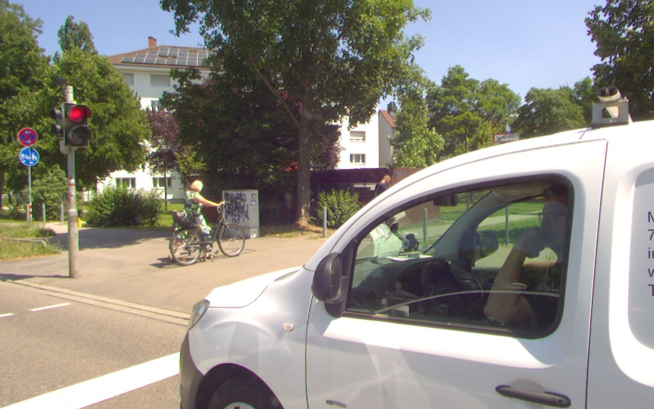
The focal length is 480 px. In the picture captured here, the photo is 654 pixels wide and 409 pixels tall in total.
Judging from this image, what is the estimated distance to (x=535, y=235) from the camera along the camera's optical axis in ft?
5.91

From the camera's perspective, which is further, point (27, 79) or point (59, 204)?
point (27, 79)

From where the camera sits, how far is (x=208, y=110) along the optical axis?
53.9ft

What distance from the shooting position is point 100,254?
11.6m

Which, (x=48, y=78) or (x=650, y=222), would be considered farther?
(x=48, y=78)

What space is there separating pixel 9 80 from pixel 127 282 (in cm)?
3252

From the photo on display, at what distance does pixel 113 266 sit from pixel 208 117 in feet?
24.8

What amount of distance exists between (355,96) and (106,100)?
20.9 meters

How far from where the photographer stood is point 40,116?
32.7 meters

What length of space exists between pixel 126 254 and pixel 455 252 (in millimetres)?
9941

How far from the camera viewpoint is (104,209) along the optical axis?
2030 cm

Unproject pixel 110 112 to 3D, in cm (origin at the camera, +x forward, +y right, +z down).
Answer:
(3078, -1346, -552)

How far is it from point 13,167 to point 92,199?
14.0 meters

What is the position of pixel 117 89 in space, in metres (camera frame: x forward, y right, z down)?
(30.20, -12.78, -6.79)

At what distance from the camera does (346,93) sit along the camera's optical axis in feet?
52.2

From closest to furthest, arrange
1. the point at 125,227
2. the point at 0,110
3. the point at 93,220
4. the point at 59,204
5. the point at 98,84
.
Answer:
the point at 125,227 → the point at 93,220 → the point at 59,204 → the point at 98,84 → the point at 0,110

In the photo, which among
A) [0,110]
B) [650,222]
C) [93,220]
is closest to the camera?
[650,222]

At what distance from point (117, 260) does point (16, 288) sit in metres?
2.29

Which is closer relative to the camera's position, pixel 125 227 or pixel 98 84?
pixel 125 227

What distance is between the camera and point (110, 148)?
29.4 meters

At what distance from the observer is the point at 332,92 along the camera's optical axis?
17385 mm

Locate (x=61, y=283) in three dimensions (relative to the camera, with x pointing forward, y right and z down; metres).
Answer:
(8.56, -4.52, 1.30)

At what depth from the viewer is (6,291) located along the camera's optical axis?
803cm
